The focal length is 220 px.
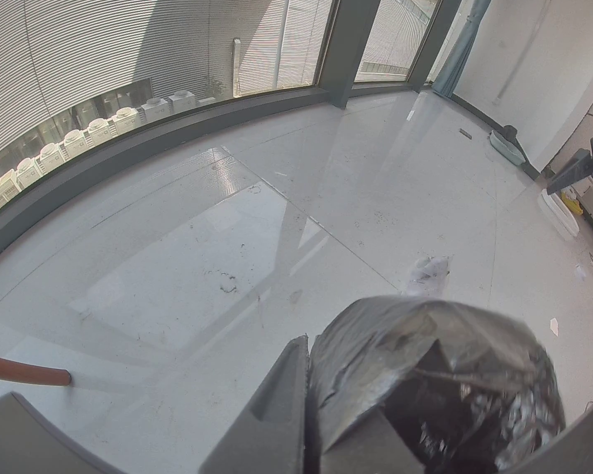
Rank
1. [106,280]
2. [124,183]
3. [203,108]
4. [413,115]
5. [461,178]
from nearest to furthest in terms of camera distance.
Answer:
[106,280] < [124,183] < [203,108] < [461,178] < [413,115]

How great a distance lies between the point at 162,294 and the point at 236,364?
16.8cm

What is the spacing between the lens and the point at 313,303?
0.37 metres

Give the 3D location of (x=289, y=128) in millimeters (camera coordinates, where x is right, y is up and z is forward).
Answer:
(-27, 376, 699)

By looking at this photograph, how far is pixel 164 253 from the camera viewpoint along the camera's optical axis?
36.7 centimetres

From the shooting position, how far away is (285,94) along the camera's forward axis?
76.4cm

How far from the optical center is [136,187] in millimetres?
437

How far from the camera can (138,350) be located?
26.8cm

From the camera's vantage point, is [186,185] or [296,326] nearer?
[296,326]

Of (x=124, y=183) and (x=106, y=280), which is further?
(x=124, y=183)

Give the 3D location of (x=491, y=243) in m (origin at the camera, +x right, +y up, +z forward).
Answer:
(0.651, -0.027, 0.570)

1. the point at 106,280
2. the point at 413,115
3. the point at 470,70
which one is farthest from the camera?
the point at 470,70

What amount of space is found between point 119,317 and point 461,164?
1.35m

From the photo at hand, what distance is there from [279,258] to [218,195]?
8.05 inches

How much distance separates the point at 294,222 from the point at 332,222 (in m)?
0.09

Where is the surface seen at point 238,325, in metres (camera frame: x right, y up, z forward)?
(-0.092, -0.140, 0.326)

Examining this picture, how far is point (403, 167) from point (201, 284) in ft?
2.39

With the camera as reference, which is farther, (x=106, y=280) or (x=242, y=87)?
(x=242, y=87)

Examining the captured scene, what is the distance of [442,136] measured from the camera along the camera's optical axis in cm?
106.8

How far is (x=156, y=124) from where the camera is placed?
509 millimetres

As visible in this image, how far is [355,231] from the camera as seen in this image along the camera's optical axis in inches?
19.02

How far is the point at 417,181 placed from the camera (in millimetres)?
671

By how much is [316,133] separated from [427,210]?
17.72 inches
